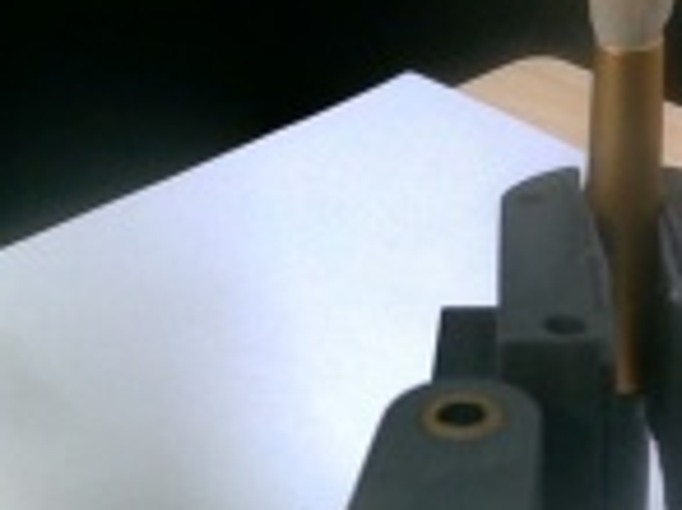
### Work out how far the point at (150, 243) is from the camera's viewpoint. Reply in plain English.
The image puts the point at (150, 243) at a depth of 540 mm.

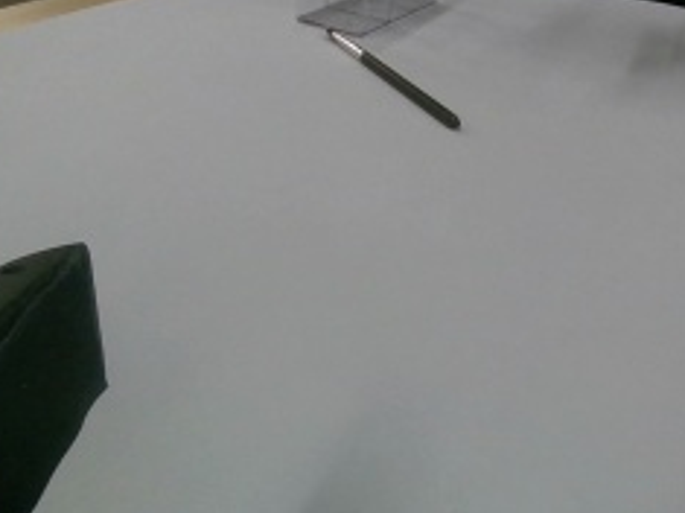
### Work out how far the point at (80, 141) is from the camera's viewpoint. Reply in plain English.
The image puts the point at (80, 141) at a depth of 305 mm.

